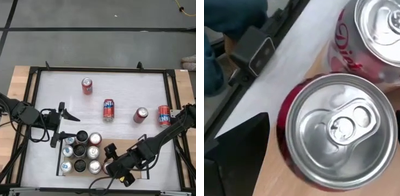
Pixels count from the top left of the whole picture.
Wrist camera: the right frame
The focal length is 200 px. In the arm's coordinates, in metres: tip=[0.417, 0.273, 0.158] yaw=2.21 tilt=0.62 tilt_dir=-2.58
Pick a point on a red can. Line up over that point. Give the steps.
Red can: at (335, 130)
Where the gripper would land: (331, 124)
Offset right in the picture ≈ -0.001 m
Offset up in the picture ≈ -0.005 m
Picture right, in the arm's axes = (cos(yaw), sin(yaw)) = (cos(2.21), sin(2.21)) = (-0.597, 0.803)
Picture up, in the arm's axes = (-sin(yaw), cos(yaw)) = (-0.803, -0.597)
Move = offset right * picture right + offset up * picture up = -0.001 * (-0.597, 0.803) + (-0.005) * (-0.803, -0.597) = (0.005, 0.002) m
Target = tip + move = (0.417, 0.273) + (0.005, 0.002) = (0.422, 0.275) m
Length of the move = sqrt(0.005^2 + 0.002^2) = 0.005 m
Already lined up (within 0.02 m)? 0.005 < 0.02, so yes
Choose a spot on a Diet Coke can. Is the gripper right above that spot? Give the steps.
Diet Coke can: at (392, 26)
Where the gripper would land: (331, 124)
Offset right in the picture ≈ 0.034 m
Offset up in the picture ≈ 0.052 m
Picture right, in the arm's axes = (cos(yaw), sin(yaw)) = (cos(2.21), sin(2.21)) = (-0.597, 0.803)
Picture up, in the arm's axes = (-sin(yaw), cos(yaw)) = (-0.803, -0.597)
Move = offset right * picture right + offset up * picture up = 0.034 * (-0.597, 0.803) + 0.052 * (-0.803, -0.597) = (-0.062, -0.004) m
Target = tip + move = (0.417, 0.273) + (-0.062, -0.004) = (0.355, 0.269) m
Length of the move = sqrt((-0.062)^2 + (-0.004)^2) = 0.062 m
Lined up (within 0.02 m)? 0.062 >= 0.02, so no
